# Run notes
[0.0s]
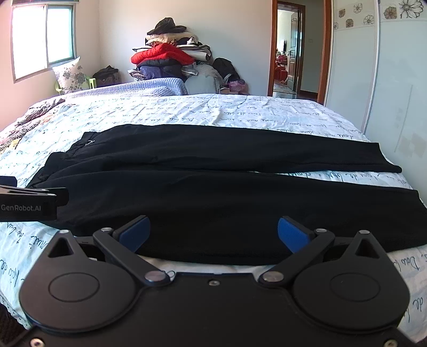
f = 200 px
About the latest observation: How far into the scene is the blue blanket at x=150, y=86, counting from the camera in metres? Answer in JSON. {"estimate_m": 1.23}
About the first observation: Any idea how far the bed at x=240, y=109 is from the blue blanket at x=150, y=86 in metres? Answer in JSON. {"estimate_m": 0.89}
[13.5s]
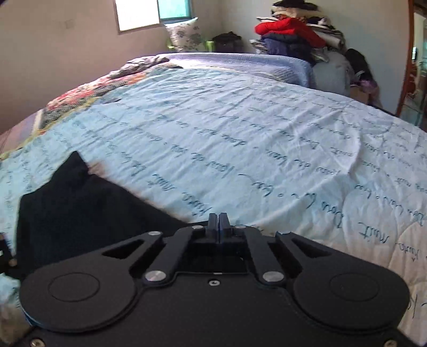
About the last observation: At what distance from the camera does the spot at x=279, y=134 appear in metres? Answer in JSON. {"estimate_m": 0.32}
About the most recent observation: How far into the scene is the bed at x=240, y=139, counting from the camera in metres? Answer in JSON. {"estimate_m": 0.32}
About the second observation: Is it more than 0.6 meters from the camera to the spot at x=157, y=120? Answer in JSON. {"estimate": false}
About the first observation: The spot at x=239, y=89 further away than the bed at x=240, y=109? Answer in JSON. {"estimate": true}
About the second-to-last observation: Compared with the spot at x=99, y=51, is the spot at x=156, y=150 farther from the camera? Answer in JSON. {"estimate": false}
